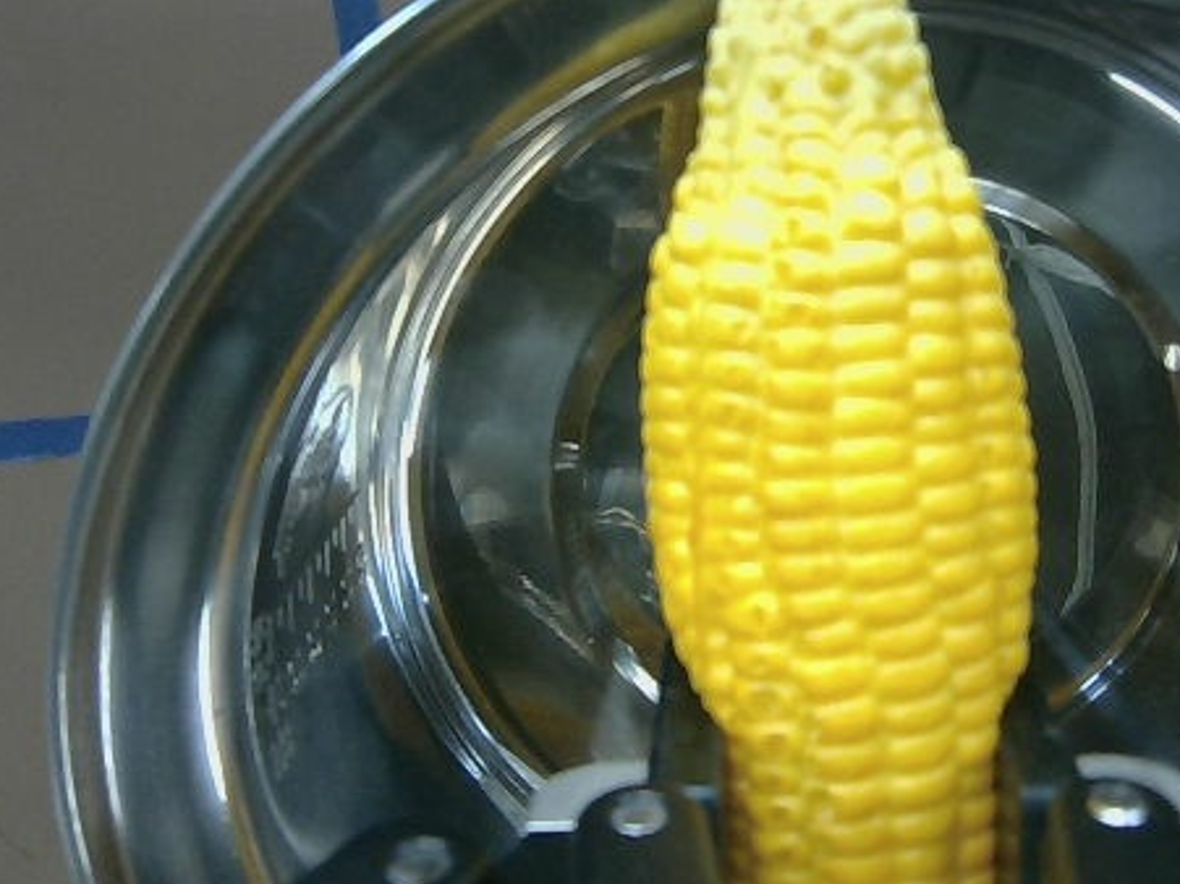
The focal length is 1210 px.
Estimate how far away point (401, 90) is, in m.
0.137
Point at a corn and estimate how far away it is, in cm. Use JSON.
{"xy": [838, 453], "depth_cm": 12.0}
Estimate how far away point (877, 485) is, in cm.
12.0
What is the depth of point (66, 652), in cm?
15.0
